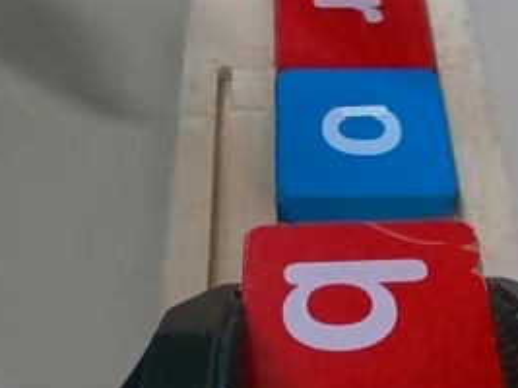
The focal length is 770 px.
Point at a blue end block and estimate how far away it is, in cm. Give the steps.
Pixel: (365, 156)
Endpoints: (276, 146), (451, 146)
Apparent span = 451 - 276 = 175 px
True span ~ 3.0 cm
Distance = focal length * true span / apparent span = 770 * 3.0 / 175 = 13.2 cm
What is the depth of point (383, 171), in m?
0.130
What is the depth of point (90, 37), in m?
0.167
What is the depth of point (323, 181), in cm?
12.9
